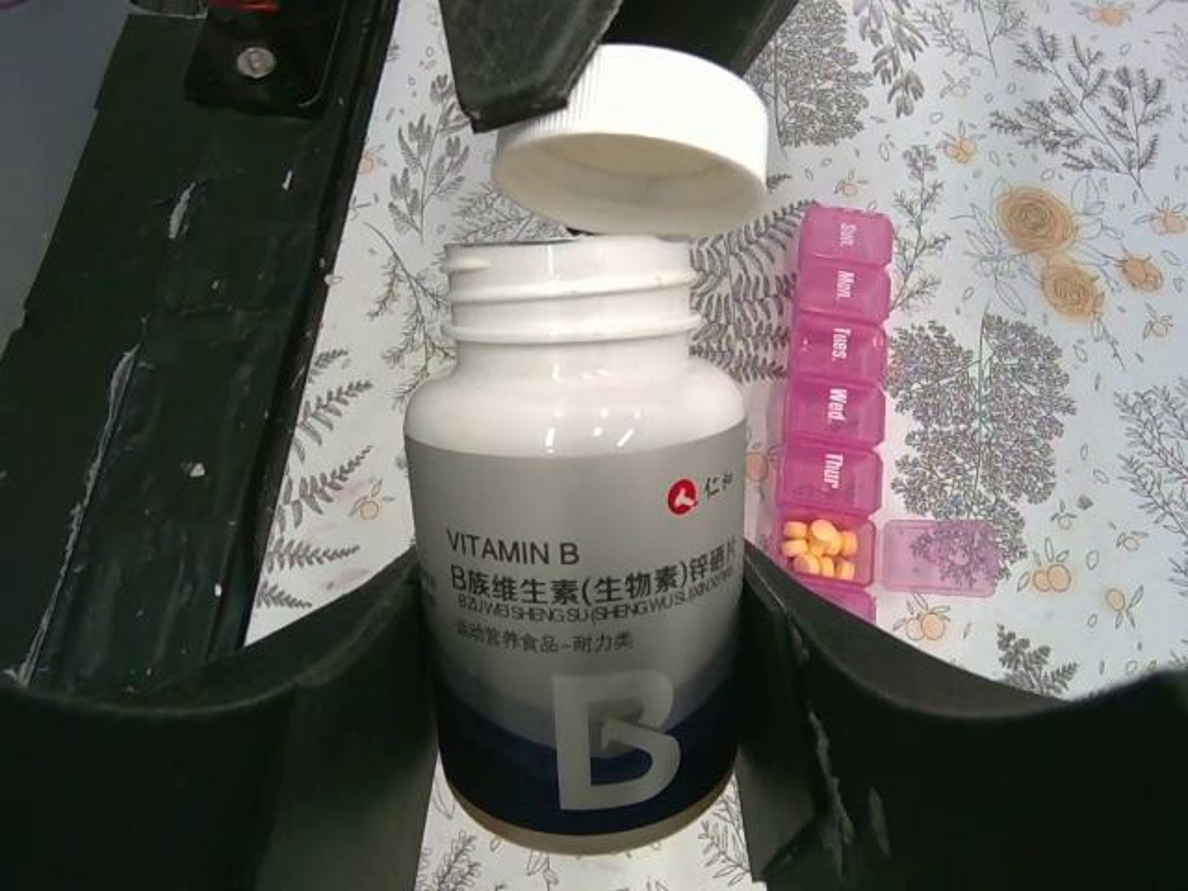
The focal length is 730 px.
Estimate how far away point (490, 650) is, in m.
0.096
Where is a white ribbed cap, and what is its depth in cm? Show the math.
Pixel: (632, 158)
Edges: (498, 133), (767, 146)
Size in pixels = √((767 − 498)² + (146 − 133)²) = 269 px
Physical size ≈ 3.6 cm
Distance = focal length × physical size / size in pixels = 730 × 3.6 / 269 = 9.8 cm
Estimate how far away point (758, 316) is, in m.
0.333
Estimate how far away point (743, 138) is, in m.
0.093
